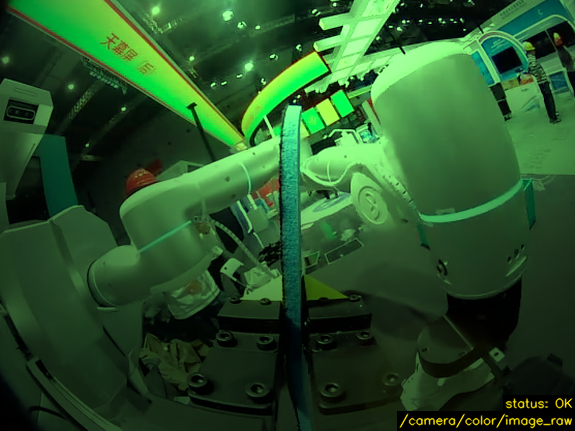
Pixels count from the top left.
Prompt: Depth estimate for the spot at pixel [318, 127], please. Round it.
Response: 7.6 metres

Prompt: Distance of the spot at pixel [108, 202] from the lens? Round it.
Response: 5.7 metres

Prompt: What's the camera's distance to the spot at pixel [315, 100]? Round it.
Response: 7.5 metres

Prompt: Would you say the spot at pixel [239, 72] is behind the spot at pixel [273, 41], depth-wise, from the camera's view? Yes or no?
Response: Yes

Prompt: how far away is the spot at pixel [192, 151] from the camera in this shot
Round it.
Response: 7.0 metres

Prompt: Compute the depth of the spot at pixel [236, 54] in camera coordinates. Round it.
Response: 5.2 metres

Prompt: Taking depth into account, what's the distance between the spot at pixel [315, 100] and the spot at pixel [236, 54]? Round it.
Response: 3.6 metres

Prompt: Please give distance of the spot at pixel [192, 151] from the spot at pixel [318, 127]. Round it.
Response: 4.6 metres

